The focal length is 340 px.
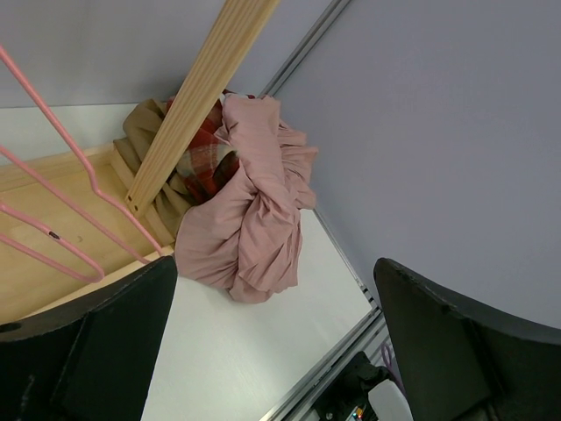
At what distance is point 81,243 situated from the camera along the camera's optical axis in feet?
1.85

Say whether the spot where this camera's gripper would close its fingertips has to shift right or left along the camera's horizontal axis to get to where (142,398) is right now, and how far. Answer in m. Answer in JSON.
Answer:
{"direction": "left", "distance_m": 0.045}

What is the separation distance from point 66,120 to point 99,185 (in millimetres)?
152

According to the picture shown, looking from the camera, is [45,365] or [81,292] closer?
[45,365]

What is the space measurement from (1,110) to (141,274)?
0.68 m

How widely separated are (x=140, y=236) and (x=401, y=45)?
0.70 meters

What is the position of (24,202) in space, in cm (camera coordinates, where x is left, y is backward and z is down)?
(41.3, -54.1, -1.8)

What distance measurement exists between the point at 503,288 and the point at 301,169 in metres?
0.55

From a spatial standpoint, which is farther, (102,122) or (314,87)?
(314,87)

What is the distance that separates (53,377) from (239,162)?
521 millimetres

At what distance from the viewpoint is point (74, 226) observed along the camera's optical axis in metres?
0.57

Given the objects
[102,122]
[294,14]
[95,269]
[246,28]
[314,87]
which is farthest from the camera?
[314,87]

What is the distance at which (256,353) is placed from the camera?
659 millimetres

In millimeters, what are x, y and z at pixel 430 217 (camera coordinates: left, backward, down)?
(-371, -848, 11)

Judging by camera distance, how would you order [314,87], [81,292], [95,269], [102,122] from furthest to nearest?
[314,87] > [102,122] > [95,269] > [81,292]

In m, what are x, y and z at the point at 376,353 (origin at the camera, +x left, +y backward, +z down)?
(-0.235, -0.844, 0.348)

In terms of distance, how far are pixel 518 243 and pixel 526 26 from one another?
43.2cm

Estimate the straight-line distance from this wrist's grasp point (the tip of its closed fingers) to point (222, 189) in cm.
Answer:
42.9

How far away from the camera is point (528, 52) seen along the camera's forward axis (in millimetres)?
640

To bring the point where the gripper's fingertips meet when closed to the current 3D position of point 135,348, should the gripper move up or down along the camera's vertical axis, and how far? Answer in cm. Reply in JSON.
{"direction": "down", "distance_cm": 2.3}

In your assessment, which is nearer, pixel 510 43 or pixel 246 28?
pixel 246 28

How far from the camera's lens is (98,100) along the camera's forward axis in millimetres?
699

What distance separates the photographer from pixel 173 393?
21.39 inches

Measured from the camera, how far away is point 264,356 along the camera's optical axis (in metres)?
0.67

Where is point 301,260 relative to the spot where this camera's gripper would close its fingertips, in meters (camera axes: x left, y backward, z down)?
(-0.051, -0.696, 0.095)

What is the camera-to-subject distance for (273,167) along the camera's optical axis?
65.3 cm

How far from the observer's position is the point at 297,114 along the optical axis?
1015 mm
